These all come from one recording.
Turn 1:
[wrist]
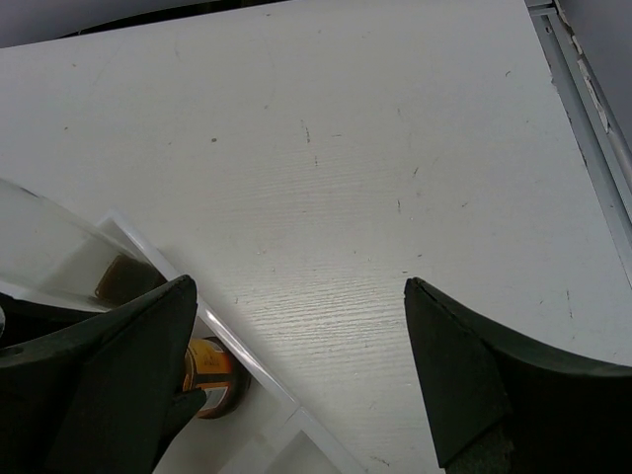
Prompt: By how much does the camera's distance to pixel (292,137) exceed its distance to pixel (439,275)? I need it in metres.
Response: 0.080 metres

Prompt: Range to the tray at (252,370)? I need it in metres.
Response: 0.277 metres

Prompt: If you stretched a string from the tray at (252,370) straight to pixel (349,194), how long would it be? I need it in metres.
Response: 0.207 metres

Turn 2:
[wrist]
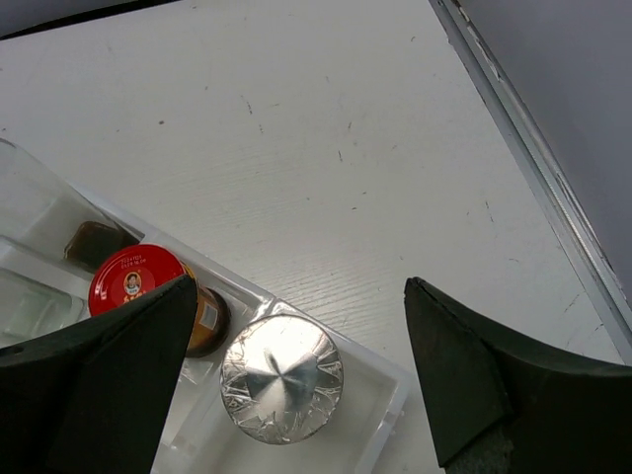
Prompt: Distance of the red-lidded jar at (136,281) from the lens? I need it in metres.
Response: 0.255 metres

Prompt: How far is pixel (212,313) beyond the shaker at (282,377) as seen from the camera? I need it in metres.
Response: 0.117 metres

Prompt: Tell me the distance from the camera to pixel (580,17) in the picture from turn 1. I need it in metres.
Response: 0.469 metres

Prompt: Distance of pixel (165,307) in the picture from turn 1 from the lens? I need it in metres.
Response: 0.119 metres

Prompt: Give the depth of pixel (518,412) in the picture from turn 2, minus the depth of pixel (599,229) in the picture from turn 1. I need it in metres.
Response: -0.287 metres

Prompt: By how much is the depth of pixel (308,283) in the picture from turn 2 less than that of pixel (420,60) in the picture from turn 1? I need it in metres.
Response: 0.064 metres

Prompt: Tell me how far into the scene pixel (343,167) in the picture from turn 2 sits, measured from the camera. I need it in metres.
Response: 0.440 metres

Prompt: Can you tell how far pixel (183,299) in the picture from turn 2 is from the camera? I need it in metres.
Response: 0.135 metres

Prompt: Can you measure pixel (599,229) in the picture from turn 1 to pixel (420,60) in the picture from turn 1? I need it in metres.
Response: 0.267 metres

